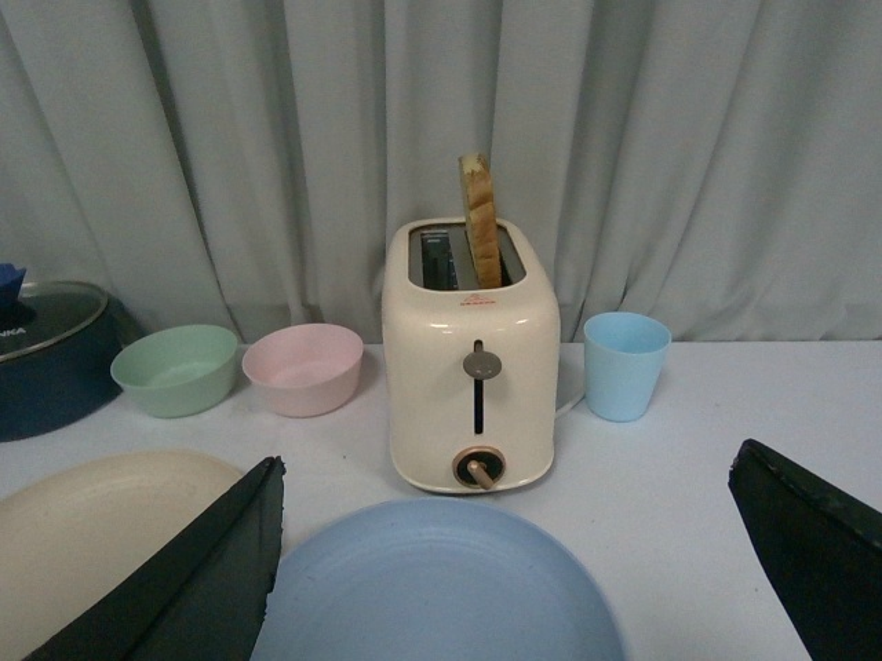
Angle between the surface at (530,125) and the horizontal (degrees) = 85
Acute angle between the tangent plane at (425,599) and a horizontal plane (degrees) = 0
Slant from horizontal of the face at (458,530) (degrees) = 44
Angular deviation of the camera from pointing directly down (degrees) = 60
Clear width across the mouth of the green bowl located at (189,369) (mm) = 104
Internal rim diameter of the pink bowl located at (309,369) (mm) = 105
